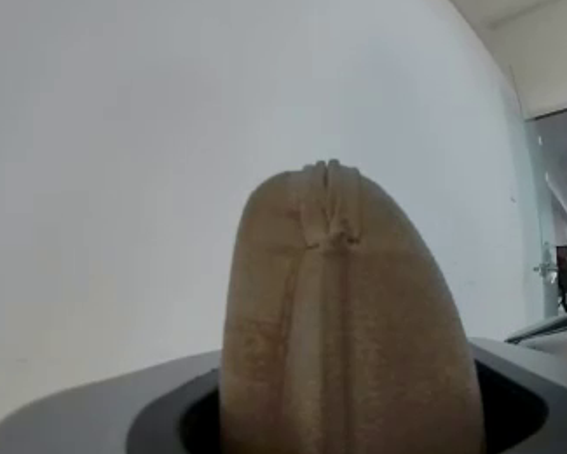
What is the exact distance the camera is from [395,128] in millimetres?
640

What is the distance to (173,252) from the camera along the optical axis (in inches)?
15.22

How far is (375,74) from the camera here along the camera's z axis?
0.628 m

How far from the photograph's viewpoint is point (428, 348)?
5.6 cm

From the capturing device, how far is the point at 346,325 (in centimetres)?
6.1

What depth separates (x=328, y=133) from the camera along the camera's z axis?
532 mm

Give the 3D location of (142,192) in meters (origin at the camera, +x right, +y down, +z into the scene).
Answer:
(-0.202, -0.045, 0.374)

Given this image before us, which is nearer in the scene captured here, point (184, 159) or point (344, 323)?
point (344, 323)

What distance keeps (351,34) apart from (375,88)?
17.0 cm

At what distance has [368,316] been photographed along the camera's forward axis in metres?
0.060

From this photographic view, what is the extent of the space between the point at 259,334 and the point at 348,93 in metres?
0.627

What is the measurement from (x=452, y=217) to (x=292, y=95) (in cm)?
62.1

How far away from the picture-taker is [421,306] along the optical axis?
0.196 ft

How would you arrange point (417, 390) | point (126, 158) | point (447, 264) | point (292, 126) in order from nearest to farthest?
point (417, 390) → point (126, 158) → point (292, 126) → point (447, 264)

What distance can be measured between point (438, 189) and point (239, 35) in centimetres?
67.2

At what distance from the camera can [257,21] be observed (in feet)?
1.547

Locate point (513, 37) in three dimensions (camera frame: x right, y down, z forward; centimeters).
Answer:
(197.9, -179.5, 144.5)

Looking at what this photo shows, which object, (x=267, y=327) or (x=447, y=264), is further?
(x=447, y=264)

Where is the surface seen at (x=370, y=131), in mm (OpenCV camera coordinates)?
(204, -235, 592)

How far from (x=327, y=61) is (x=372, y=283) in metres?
0.632

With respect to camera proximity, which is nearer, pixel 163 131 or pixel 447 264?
pixel 163 131

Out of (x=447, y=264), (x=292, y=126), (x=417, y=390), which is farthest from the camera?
(x=447, y=264)

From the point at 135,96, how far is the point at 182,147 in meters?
0.108
